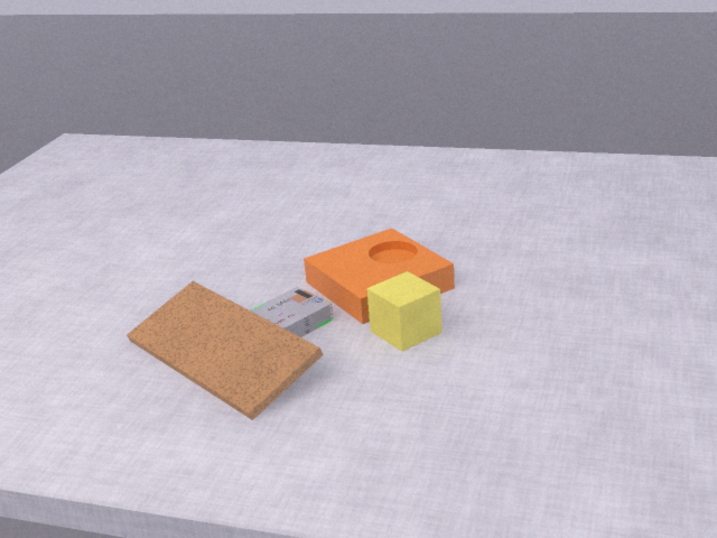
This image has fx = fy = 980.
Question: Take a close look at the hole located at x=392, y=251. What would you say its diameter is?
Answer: 46 mm

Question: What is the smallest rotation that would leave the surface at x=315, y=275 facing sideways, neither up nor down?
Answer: 1 degree

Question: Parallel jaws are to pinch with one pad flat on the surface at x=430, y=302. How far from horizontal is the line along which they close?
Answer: 0 degrees

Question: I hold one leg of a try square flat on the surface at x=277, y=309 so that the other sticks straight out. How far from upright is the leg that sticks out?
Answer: 0 degrees

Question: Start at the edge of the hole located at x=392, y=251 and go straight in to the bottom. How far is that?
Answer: 9 mm

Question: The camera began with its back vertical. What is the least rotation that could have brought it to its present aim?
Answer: 28 degrees

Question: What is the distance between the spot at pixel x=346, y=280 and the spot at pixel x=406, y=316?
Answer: 92 mm

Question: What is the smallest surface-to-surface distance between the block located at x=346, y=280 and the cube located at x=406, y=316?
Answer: 12 mm

